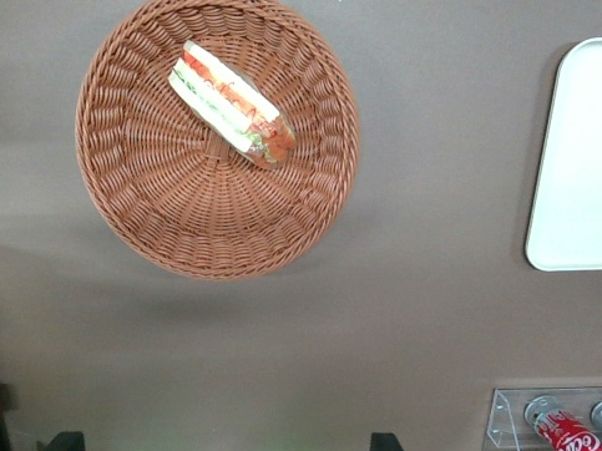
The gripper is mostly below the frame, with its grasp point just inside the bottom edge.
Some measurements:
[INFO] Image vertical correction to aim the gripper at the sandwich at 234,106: Up
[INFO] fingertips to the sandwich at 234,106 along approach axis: 0.301 m
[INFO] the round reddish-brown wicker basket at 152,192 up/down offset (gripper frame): Up 0.093 m
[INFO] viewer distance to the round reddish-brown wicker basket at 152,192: 0.556 m
